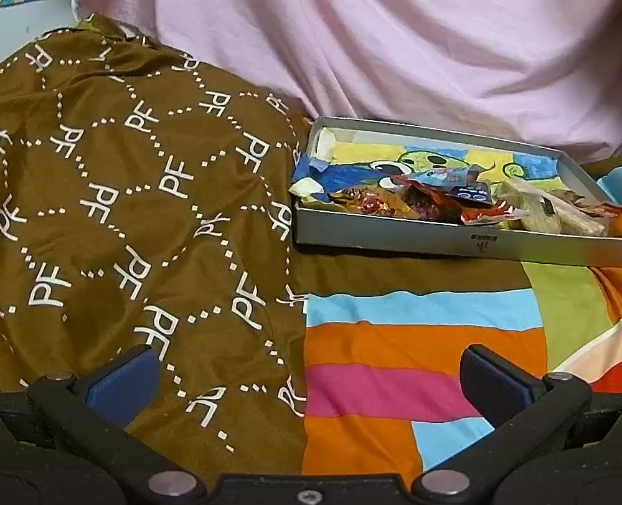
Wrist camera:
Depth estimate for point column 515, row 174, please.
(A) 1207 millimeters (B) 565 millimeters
(B) 565 millimeters
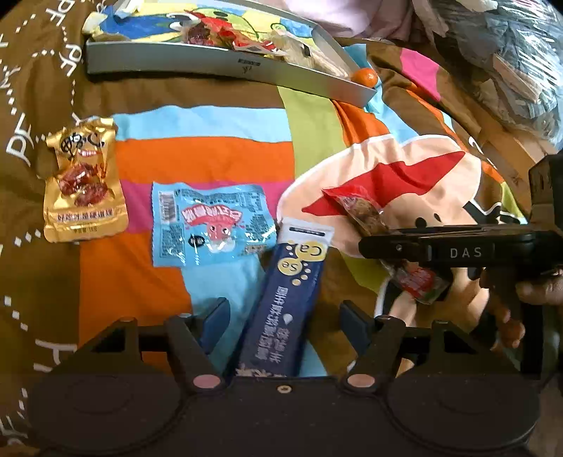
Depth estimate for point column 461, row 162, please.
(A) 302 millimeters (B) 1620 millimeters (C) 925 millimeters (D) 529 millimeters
(A) 302 millimeters
